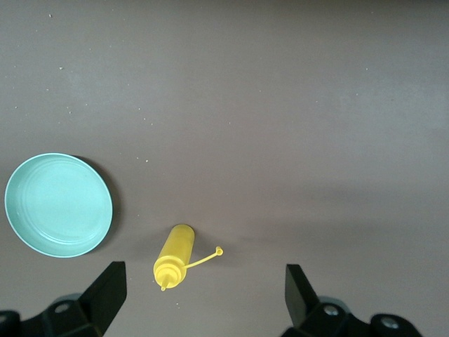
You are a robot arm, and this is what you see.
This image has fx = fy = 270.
Q1. Given the gripper's current pointing direction, how far ahead of the fingertips is the yellow squeeze bottle in cm?
A1. 20.2

Q2. For the next grasp on the yellow squeeze bottle, shift left or shift right?
A2. left

